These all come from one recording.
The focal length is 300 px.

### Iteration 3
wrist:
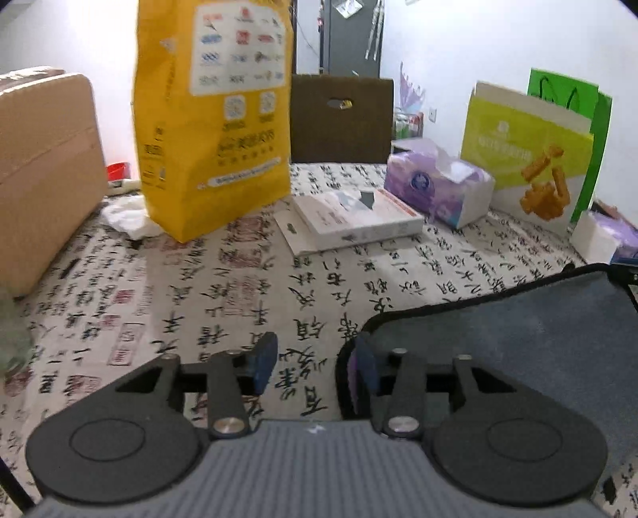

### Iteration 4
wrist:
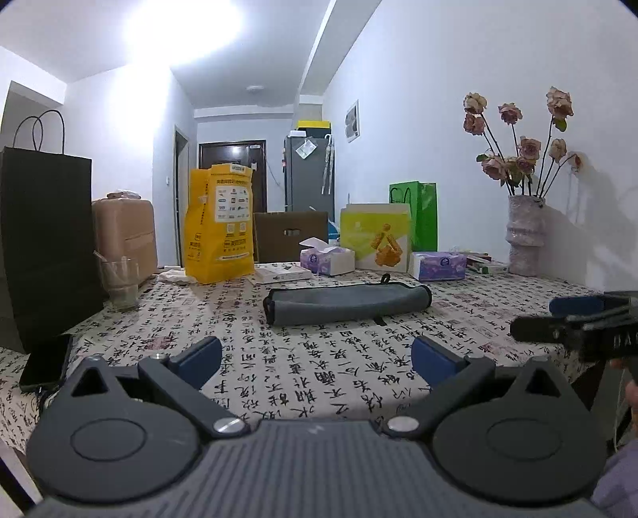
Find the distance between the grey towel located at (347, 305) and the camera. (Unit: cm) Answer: 49.2 cm
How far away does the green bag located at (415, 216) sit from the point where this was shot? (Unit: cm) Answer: 87.4 cm
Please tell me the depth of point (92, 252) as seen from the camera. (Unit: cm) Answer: 48.8 cm
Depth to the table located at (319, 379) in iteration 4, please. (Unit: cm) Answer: 31.9 cm
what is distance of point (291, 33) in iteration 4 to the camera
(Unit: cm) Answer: 233.8 cm
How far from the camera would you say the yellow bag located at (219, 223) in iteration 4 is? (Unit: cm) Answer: 72.5 cm
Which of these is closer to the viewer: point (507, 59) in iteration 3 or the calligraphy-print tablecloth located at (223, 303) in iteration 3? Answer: the calligraphy-print tablecloth located at (223, 303) in iteration 3
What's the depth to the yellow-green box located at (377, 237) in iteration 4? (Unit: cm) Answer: 85.3 cm
